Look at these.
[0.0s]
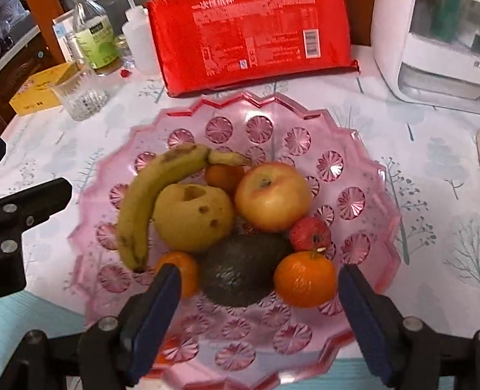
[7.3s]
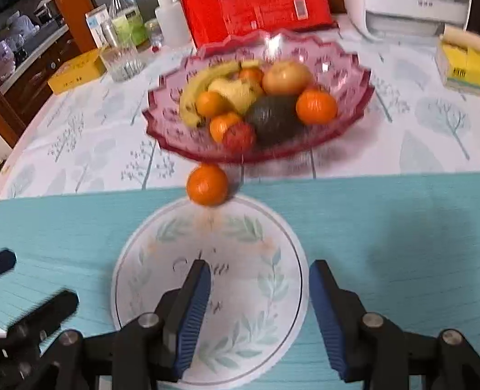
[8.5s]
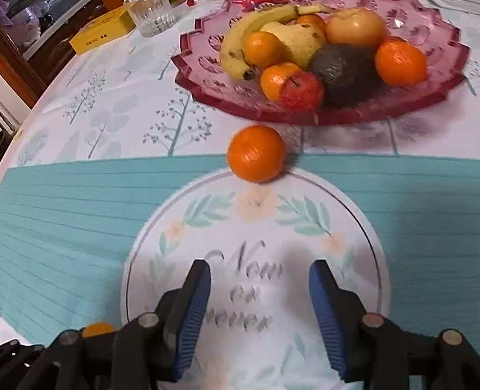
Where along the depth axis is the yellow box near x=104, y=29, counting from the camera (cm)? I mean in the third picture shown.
The yellow box near x=104, y=29 sits about 49.6 cm away.
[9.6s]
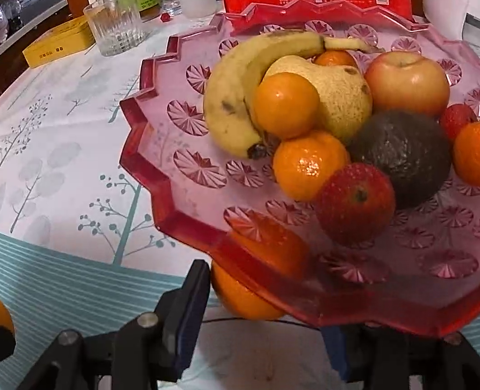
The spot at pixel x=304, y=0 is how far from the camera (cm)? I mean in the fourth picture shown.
Roughly 20.7 cm.
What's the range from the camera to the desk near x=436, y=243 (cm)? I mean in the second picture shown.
The camera is 22.2 cm from the desk near x=436, y=243.
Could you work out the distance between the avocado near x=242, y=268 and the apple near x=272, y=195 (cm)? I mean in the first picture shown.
roughly 6.2 cm
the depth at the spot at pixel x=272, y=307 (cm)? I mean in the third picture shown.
Somewhere near 17.4 cm.
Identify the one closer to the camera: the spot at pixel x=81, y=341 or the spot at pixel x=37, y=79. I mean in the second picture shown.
The spot at pixel x=81, y=341 is closer to the camera.
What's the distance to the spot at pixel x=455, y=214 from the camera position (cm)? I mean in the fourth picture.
Approximately 12.2 cm.
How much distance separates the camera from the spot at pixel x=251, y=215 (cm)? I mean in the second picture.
Depth: 28.6 cm.
